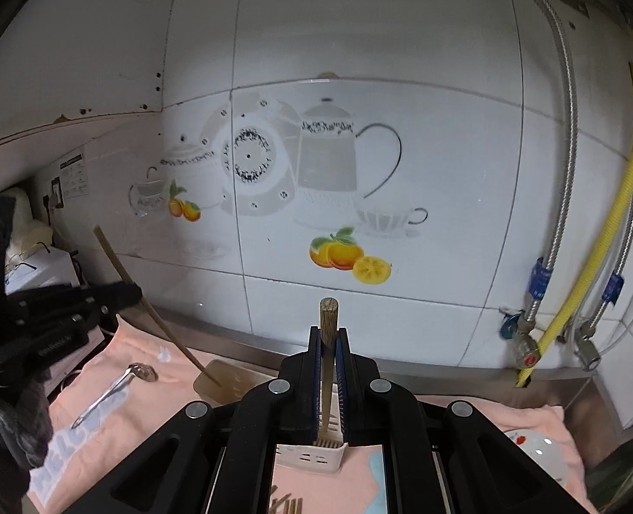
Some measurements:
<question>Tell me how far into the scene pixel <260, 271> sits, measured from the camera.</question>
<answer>approximately 35.7 cm</answer>
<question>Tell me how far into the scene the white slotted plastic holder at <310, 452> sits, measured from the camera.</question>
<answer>approximately 25.3 cm</answer>
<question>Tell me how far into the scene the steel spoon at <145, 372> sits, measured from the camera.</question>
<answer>approximately 40.9 cm</answer>
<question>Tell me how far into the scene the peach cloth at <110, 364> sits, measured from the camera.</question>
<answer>approximately 40.5 cm</answer>
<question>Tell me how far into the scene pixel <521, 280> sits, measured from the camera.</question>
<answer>approximately 25.9 cm</answer>
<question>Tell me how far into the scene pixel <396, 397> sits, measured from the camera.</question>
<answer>approximately 6.5 cm</answer>
